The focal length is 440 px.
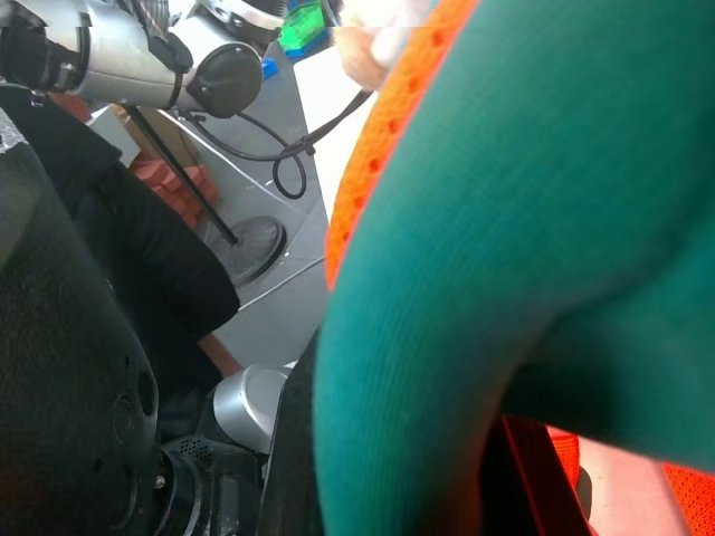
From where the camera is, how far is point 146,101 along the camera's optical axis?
0.322m

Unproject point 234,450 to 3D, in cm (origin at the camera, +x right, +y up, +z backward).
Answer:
(-9.4, -14.7, -35.3)

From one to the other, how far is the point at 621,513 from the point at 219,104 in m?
0.377

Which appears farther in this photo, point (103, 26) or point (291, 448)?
point (103, 26)

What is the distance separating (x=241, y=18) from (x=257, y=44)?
0.021 m

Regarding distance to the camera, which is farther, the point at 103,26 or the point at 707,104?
the point at 103,26

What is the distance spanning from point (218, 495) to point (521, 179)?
0.313 m

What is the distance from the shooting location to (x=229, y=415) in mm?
394

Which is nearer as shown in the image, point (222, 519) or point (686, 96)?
point (686, 96)

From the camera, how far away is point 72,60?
10.79 inches

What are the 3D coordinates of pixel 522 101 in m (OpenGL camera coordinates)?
(0.017, 0.017, -0.044)

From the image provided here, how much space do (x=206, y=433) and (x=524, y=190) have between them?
15.45 inches

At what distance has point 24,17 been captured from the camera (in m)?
0.250

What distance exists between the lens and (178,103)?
13.19 inches

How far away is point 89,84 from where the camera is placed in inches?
11.42

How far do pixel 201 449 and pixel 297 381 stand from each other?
11.97 inches

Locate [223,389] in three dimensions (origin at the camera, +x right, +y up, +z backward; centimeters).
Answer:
(-11.9, -11.4, -41.2)

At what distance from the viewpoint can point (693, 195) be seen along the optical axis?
46 mm

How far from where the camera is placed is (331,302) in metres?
0.053

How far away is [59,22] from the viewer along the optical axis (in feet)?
0.864
